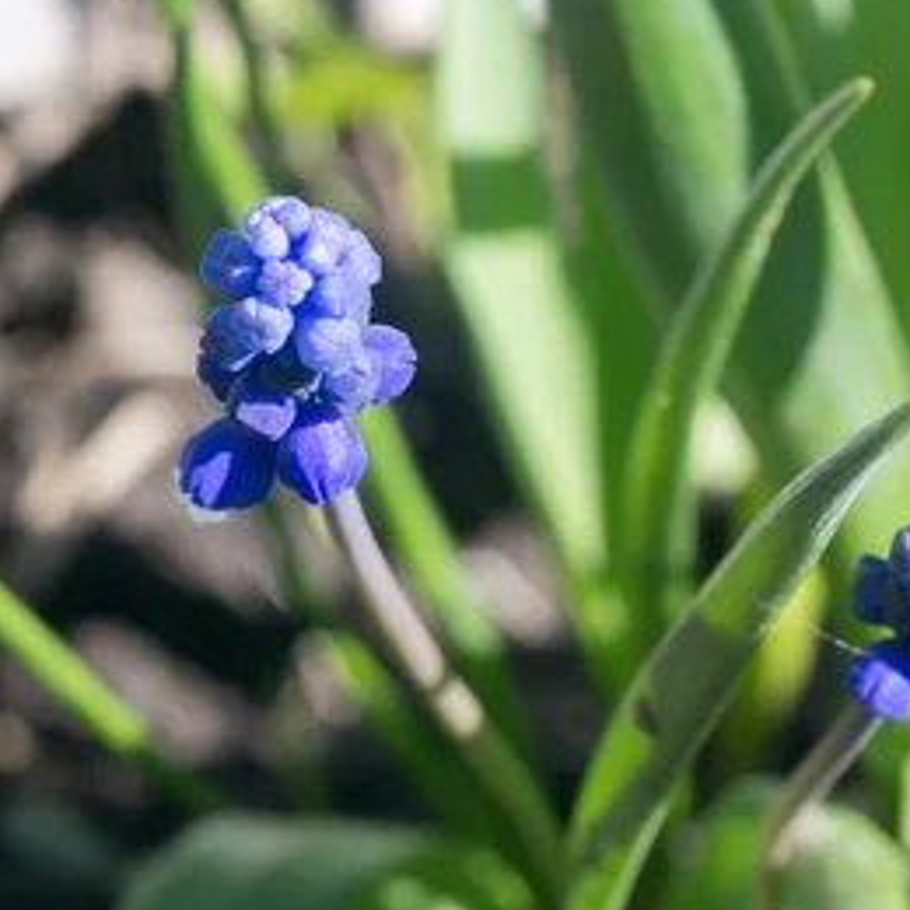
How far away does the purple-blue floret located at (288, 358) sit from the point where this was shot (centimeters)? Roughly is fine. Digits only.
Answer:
27
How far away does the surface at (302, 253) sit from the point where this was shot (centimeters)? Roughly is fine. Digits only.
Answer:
26
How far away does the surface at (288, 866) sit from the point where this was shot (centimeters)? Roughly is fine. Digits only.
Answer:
37
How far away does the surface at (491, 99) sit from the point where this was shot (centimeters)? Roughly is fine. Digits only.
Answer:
39
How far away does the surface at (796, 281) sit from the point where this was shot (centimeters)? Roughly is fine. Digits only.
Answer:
35
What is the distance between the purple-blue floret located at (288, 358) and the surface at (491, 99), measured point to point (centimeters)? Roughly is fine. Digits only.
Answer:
13
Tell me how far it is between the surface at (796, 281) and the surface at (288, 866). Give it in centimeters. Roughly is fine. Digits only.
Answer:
8
